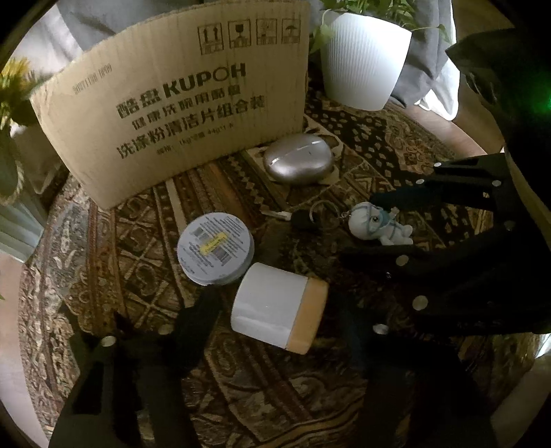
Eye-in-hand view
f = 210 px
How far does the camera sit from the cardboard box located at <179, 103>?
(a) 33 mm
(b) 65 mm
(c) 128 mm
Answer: (c)
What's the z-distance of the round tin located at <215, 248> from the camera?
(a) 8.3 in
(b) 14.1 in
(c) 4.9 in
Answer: (c)
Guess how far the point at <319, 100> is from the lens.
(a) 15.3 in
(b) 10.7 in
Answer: (b)
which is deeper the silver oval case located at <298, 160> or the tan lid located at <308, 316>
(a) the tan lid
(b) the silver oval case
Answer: (b)
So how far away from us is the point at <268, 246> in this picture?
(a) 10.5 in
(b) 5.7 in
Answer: (b)
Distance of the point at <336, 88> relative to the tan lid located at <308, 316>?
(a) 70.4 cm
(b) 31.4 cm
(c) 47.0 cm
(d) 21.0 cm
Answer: (b)
